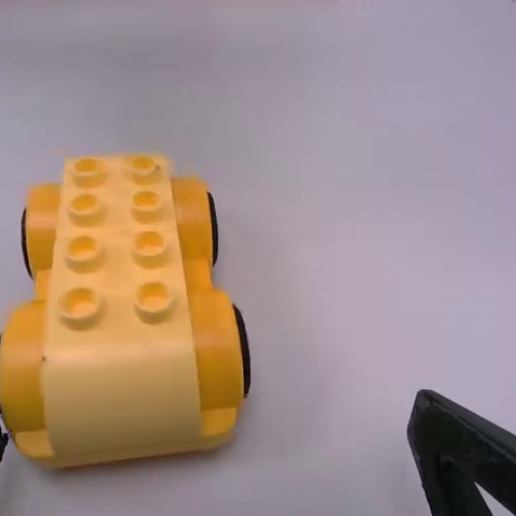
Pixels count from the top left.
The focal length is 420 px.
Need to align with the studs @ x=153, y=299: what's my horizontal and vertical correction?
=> Translate 1.2 cm left and 2.4 cm up.
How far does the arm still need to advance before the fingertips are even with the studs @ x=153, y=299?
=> 1.2 cm in the pointing direction.
